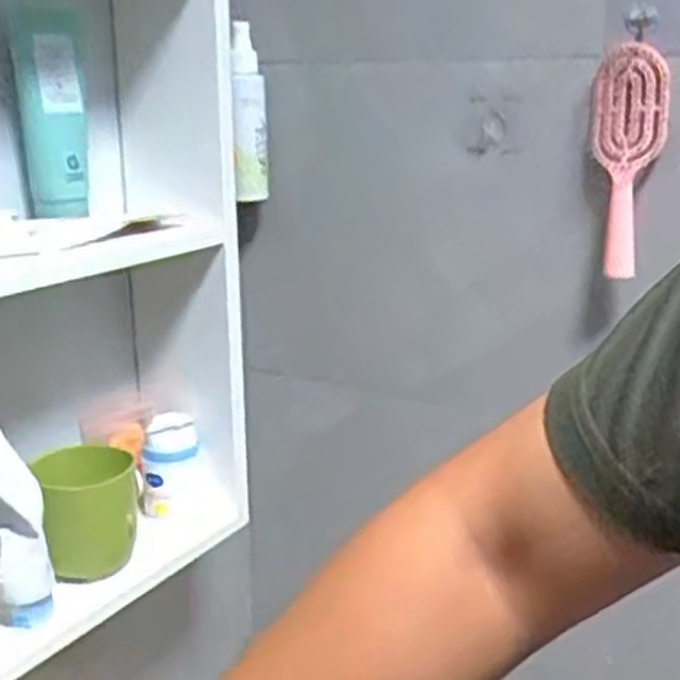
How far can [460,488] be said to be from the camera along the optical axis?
39.2cm

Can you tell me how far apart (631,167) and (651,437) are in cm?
36.8

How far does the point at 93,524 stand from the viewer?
629 mm

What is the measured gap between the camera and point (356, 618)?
1.308 feet

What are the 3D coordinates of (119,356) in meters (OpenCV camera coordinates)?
(-0.170, 0.013, 0.686)

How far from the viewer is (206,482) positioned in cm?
71.8

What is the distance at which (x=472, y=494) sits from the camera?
1.269 feet

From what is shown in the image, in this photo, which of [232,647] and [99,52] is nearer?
[99,52]

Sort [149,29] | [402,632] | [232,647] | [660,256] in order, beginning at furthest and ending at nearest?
[232,647], [149,29], [660,256], [402,632]

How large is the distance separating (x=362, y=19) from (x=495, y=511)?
1.656 ft

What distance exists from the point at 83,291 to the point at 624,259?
0.385 meters

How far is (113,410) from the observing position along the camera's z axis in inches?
28.74

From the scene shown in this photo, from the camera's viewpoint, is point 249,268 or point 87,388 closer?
point 87,388

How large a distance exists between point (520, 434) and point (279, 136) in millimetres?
480

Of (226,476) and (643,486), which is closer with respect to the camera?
(643,486)

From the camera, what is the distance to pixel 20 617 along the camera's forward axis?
584 millimetres

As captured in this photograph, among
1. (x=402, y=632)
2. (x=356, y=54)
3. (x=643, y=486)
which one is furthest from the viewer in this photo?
(x=356, y=54)

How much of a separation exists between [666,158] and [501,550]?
37.8cm

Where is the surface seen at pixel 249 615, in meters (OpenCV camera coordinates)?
(-0.092, 0.279, 0.907)

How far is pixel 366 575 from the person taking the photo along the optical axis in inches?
15.85

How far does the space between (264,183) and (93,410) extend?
0.253 metres

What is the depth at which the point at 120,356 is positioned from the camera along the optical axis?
2.261 feet

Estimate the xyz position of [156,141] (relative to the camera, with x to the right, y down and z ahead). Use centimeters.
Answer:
(-15.8, -17.2, 76.7)
